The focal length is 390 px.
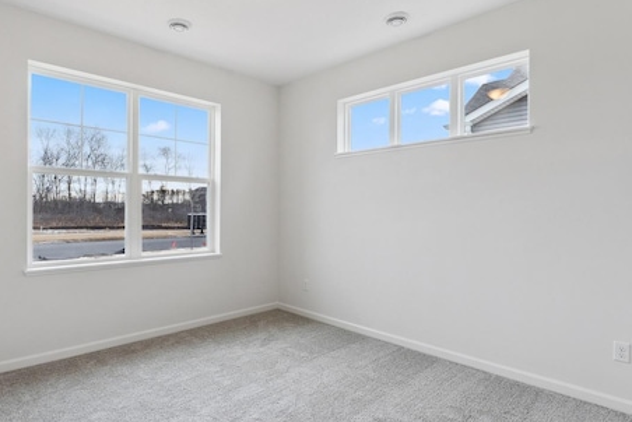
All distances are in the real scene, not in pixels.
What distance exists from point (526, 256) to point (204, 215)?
2934mm

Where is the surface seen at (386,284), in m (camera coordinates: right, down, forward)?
(0.63, 0.67, 3.69)

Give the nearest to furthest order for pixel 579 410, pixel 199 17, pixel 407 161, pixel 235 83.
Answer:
1. pixel 579 410
2. pixel 199 17
3. pixel 407 161
4. pixel 235 83

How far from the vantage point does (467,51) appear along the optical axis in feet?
10.5

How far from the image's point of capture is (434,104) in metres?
3.50

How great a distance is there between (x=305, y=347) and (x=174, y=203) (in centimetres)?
189

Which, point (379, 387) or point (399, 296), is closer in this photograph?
point (379, 387)

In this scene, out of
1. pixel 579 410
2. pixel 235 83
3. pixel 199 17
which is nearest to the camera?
pixel 579 410

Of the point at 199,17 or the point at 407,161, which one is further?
the point at 407,161

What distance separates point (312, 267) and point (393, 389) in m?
1.81

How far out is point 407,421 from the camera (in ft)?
7.54

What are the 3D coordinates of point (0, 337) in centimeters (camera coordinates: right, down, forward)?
(-229, 92, 264)

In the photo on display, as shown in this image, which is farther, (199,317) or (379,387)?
(199,317)

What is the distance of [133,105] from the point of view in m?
3.46

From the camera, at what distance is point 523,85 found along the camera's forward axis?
3.03 metres

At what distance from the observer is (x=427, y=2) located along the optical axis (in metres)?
2.90

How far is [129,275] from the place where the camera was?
3.37 meters

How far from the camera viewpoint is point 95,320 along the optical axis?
10.3 feet

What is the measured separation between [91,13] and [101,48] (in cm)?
36

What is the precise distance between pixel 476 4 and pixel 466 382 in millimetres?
2697

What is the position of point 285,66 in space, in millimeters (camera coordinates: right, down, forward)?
(-327, -1499, 4057)

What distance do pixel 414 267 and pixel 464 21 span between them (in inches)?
79.6

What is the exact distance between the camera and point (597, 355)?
2.65m
